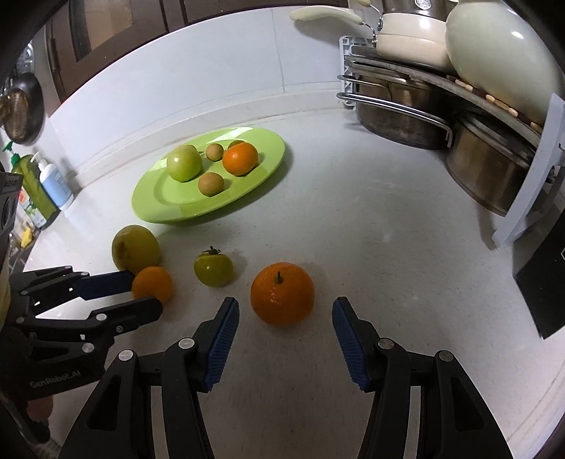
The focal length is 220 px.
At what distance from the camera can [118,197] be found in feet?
0.962

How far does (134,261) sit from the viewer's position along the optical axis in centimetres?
15.2

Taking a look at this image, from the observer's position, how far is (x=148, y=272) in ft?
0.472

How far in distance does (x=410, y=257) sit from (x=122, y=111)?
568 mm

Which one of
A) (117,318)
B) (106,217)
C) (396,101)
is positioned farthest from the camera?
(106,217)

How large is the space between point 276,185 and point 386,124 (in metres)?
0.202

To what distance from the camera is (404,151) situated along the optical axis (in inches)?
10.43

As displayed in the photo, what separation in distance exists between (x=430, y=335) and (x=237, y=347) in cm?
13.4

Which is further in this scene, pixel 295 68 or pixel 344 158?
pixel 295 68

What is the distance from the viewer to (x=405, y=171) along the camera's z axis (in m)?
0.233

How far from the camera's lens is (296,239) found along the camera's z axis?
18.5cm

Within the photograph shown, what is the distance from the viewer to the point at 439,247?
0.525 feet

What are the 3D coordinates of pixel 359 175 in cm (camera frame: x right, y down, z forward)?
(8.4, -7.7, 23.3)

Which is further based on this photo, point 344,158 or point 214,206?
point 344,158

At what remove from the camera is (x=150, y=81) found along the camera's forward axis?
281 millimetres

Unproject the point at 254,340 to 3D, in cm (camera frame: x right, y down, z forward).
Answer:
(-2.1, 6.5, 13.4)

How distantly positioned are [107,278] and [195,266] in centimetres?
7.7

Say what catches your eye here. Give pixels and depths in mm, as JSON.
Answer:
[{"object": "stemmed orange", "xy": [282, 294], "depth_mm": 119}]
